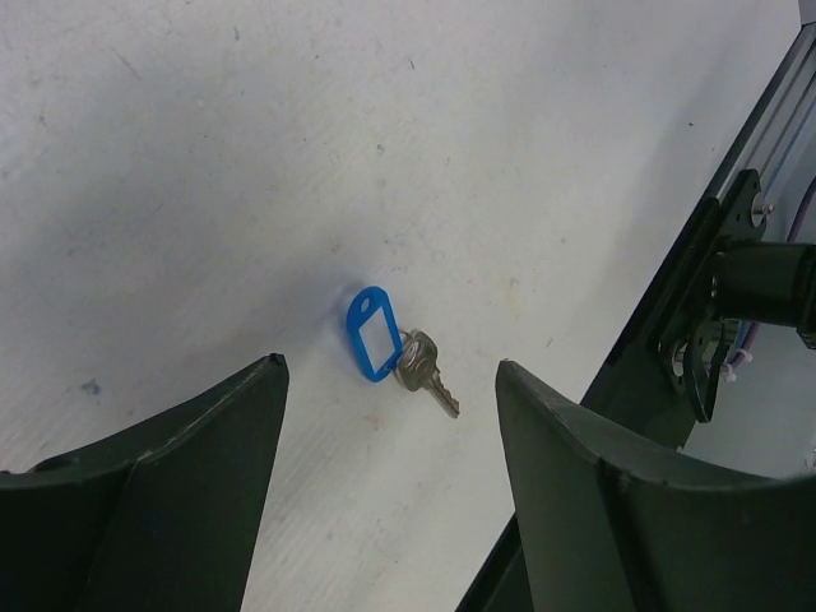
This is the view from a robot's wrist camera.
Find a key and give the pixel.

(422,366)

